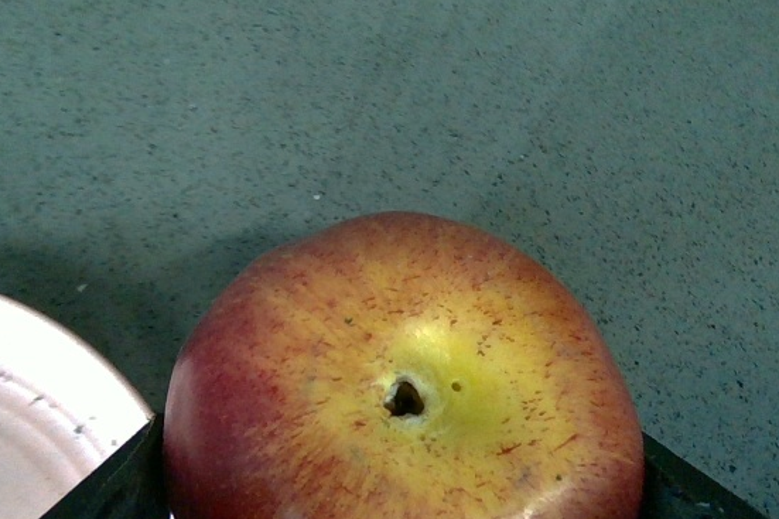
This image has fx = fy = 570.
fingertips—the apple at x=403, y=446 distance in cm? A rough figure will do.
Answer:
about 3 cm
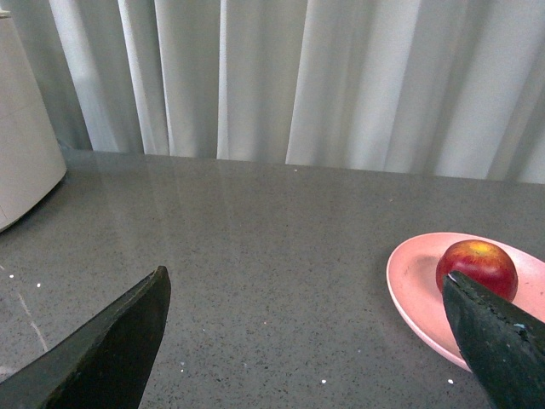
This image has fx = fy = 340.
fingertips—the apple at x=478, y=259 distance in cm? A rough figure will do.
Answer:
about 34 cm
